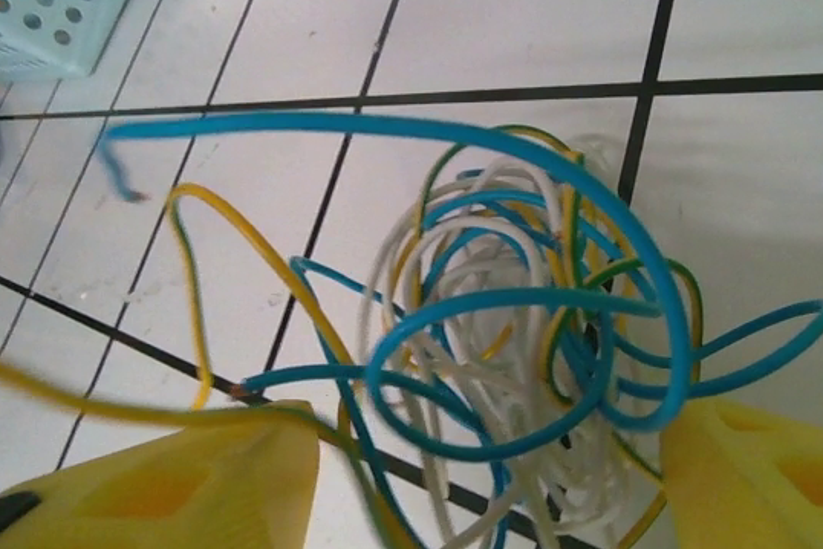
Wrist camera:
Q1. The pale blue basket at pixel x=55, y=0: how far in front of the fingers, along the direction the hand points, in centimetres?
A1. About 28.3 centimetres

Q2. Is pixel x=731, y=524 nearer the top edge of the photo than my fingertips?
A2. Nope

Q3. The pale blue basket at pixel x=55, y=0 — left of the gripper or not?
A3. Yep

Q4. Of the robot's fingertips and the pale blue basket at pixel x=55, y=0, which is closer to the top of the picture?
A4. The pale blue basket at pixel x=55, y=0

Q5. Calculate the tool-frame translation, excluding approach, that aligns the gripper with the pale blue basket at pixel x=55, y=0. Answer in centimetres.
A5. 23.7 centimetres to the left, then 2.6 centimetres up

